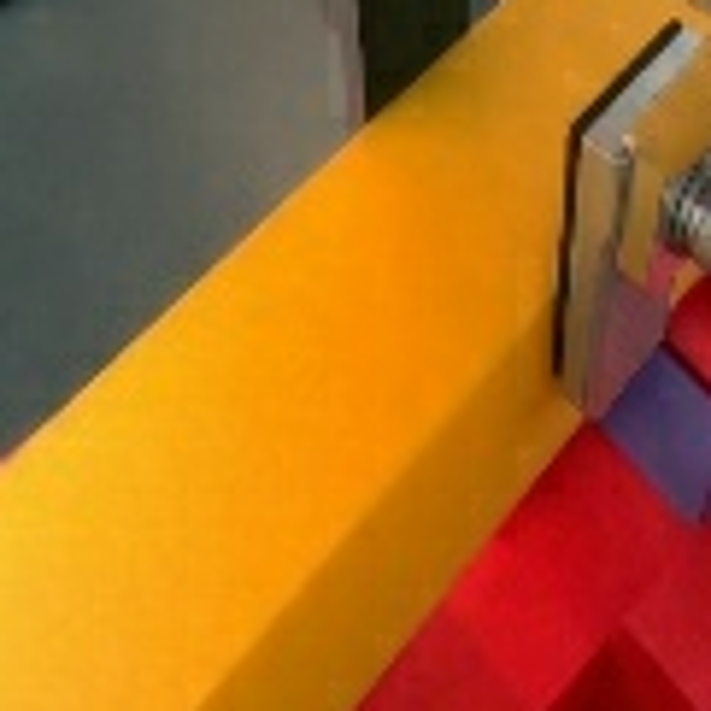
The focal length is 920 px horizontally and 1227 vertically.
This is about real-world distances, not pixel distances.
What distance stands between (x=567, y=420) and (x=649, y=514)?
0.369 ft

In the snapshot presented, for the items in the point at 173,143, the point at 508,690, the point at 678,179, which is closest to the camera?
the point at 678,179

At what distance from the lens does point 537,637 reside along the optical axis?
9.01 inches

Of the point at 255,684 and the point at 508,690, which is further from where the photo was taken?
the point at 508,690

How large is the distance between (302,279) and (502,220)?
2.9 centimetres

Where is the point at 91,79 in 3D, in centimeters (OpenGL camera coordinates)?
(-11.2, 8.8, -41.3)

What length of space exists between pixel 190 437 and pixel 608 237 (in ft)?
0.180

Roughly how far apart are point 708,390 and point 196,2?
27.4 centimetres

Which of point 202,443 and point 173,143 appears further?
point 173,143

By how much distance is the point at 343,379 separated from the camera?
0.395 feet

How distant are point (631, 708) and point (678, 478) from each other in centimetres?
4.9

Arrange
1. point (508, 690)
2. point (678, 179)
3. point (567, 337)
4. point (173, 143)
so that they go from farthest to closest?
point (173, 143), point (508, 690), point (567, 337), point (678, 179)

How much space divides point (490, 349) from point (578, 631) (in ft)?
0.414

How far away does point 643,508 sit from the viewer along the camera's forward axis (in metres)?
0.244

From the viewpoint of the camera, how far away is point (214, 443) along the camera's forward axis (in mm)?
117

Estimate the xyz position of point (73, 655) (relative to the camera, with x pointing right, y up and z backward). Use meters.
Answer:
(-0.031, -0.025, -0.105)

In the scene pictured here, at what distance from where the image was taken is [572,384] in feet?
0.421

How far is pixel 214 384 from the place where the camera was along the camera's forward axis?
12.1 cm

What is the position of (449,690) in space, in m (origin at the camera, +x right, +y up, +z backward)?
(0.024, -0.063, -0.224)

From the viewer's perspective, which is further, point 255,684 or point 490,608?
point 490,608

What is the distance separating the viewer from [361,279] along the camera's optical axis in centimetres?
12.8

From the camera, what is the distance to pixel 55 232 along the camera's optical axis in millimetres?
371

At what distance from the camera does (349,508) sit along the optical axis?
112 millimetres
